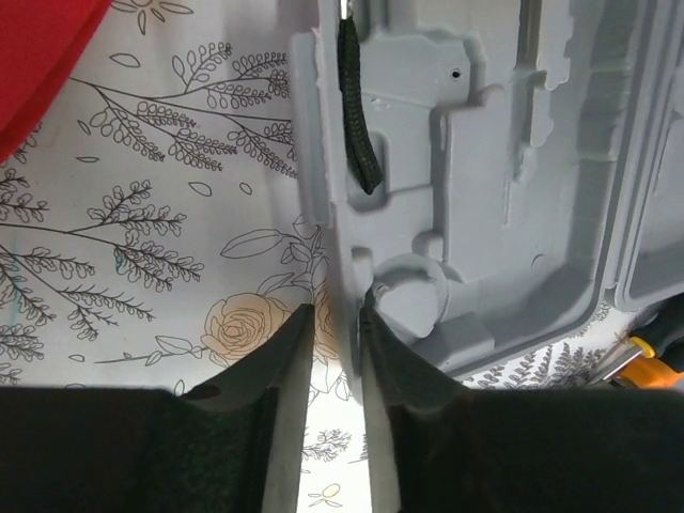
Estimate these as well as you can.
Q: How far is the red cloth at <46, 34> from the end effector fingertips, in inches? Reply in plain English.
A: Measured at the fingertips, my distance to the red cloth at <46, 34> is 4 in.
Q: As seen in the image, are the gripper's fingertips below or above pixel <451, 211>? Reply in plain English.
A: The gripper's fingertips appear below pixel <451, 211> in the image.
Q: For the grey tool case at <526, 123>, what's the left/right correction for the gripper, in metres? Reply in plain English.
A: Measured left/right from the fingertips, the grey tool case at <526, 123> sits 0.07 m to the right.
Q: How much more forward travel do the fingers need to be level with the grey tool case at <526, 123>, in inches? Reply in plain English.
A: Counting only the direction the gripper points, the grey tool case at <526, 123> is ahead of the jaw tips by 2 in.
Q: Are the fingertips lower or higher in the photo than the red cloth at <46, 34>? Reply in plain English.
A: In the photo, the fingertips appear lower than the red cloth at <46, 34>.
